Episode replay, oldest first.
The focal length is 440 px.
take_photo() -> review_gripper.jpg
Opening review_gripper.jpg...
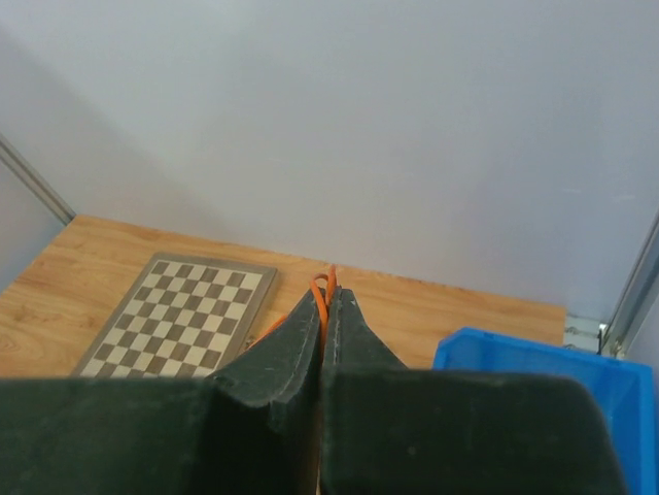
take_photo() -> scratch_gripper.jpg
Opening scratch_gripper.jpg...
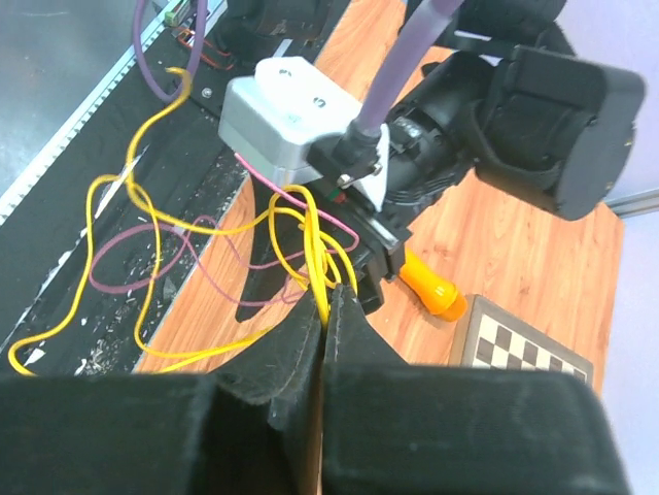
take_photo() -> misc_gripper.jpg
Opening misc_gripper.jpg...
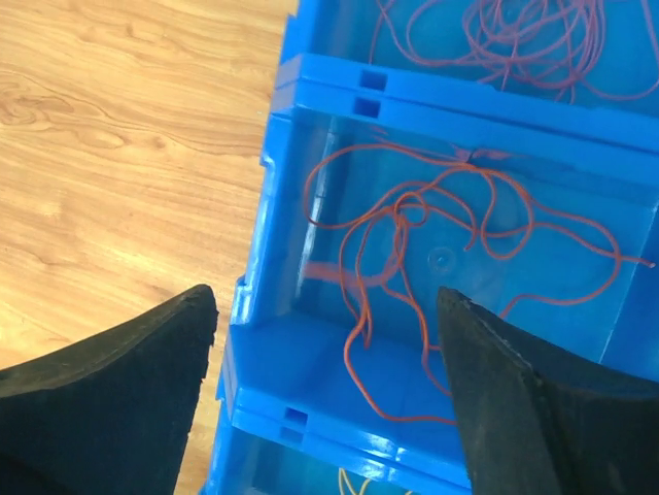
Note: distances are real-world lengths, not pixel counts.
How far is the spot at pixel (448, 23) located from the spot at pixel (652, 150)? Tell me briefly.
My estimate is 155 mm.

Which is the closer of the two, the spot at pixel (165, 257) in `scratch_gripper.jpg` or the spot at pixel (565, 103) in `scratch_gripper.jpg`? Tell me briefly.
The spot at pixel (565, 103) in `scratch_gripper.jpg`.

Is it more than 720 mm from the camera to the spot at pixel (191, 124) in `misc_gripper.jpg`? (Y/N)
N

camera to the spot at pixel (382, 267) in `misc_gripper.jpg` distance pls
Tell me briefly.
It's about 297 mm away.

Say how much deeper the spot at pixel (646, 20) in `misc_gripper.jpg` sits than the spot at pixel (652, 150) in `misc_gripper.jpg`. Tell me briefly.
Roughly 83 mm farther from the camera.

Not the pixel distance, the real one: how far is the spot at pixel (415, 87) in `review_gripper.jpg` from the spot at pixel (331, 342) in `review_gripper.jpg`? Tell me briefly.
My estimate is 439 mm.

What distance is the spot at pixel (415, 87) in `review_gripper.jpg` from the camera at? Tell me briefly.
About 478 mm from the camera.

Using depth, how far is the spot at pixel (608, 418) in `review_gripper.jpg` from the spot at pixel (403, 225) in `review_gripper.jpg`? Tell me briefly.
I'd say 368 mm.

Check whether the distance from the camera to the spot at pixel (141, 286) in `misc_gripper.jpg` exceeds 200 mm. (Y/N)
Y

